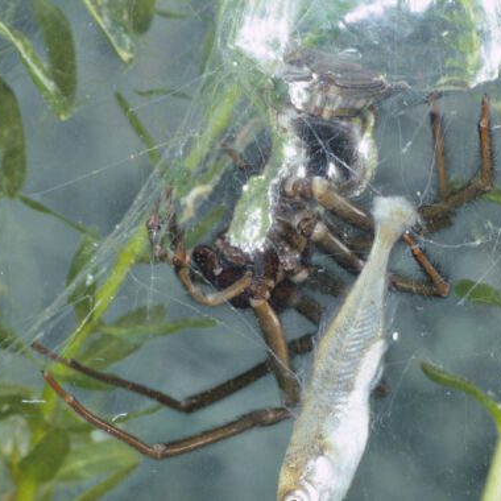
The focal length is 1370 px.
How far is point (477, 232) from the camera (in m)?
0.076
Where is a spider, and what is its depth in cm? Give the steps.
Position in the image: (294, 240)
Opposite edges: (132, 446), (433, 94)
Size in pixels = sqrt((433 - 132)^2 + (446 - 94)^2) = 463 px
Real size ≈ 2.5 cm
Depth = focal length * real size / size in pixels = 1370 * 2.5 / 463 = 7.4 cm
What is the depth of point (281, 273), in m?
0.076
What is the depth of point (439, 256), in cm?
7.5
